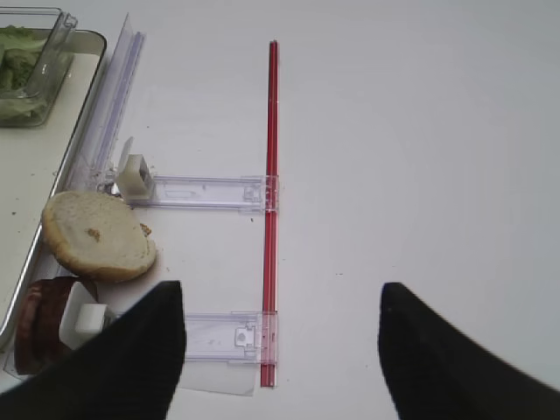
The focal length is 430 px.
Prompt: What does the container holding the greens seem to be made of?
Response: It seems to be made of clear plastic.

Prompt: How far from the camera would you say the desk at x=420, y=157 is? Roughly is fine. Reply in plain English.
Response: The desk at x=420, y=157 sits 44 centimetres from the camera.

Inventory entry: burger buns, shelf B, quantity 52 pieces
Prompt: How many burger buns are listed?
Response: The entry lists 52 pieces.

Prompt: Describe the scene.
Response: A pale work surface holds a piece of bread, a dark reddish-brown rounded item, clear rails with white blocks and a long red strip. Part of a tray and a clear container of leafy greens are at the left edge. Two dark, blurry gripper fingers reach in from the bottom.

